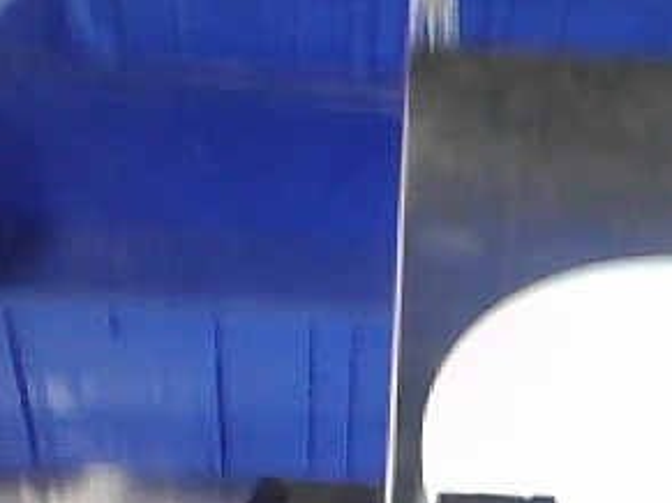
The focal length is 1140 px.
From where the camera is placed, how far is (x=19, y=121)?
1056 mm

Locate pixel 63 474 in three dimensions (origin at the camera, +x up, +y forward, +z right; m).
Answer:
(-0.175, 0.894, -0.213)

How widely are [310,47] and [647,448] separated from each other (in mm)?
941

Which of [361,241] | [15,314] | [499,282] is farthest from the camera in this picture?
[361,241]

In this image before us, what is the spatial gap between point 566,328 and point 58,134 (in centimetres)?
79.6

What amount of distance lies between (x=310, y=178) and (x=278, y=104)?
0.085m

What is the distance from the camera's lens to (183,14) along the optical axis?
1226 mm

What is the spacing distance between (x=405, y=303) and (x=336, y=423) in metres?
0.483

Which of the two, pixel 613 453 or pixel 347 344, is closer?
pixel 613 453

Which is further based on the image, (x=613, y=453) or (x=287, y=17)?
(x=287, y=17)

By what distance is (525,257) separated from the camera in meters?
0.410

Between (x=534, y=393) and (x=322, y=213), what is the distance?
2.570 ft

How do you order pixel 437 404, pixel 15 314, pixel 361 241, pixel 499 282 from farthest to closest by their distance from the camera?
1. pixel 361 241
2. pixel 15 314
3. pixel 499 282
4. pixel 437 404

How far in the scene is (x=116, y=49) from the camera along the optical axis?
1.248m

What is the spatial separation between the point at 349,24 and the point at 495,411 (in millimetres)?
937

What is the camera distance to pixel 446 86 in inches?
20.55

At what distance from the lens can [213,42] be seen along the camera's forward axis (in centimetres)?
124.0

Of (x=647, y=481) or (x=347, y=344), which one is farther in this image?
(x=347, y=344)

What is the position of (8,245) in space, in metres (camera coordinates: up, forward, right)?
(0.005, 1.107, -0.313)

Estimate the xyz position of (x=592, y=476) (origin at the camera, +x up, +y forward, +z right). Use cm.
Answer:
(-6.6, 33.0, 7.5)

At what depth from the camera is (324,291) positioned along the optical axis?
1.089 m

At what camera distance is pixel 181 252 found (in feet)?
3.681

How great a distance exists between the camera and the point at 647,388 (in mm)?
348
